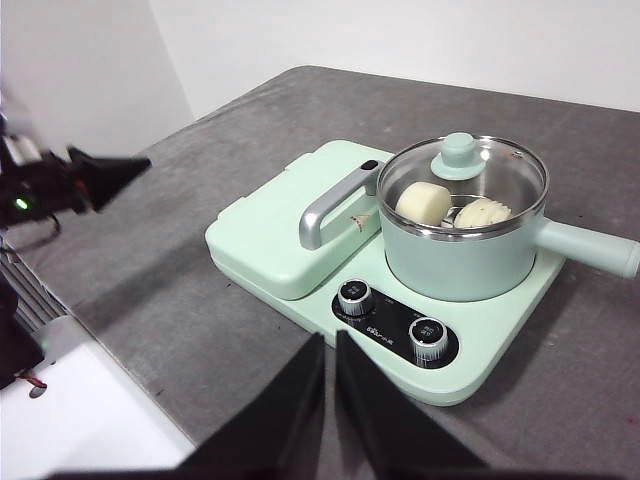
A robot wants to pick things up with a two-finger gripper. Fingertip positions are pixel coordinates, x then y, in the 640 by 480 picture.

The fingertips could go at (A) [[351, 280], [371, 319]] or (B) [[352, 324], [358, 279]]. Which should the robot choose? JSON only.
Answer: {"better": "A", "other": "blocked"}

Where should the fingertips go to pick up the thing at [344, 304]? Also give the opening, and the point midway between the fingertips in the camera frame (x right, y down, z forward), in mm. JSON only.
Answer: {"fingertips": [[336, 313], [373, 287]], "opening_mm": 49, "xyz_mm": [27, 62, 454]}

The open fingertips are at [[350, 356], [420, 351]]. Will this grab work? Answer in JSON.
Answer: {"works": false, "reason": "finger_hits_object"}

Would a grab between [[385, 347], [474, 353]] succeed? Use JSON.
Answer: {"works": true}

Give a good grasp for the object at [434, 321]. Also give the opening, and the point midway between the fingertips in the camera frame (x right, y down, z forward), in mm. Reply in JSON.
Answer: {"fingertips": [[399, 341], [459, 341]], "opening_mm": 53, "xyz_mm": [90, 92, 403]}

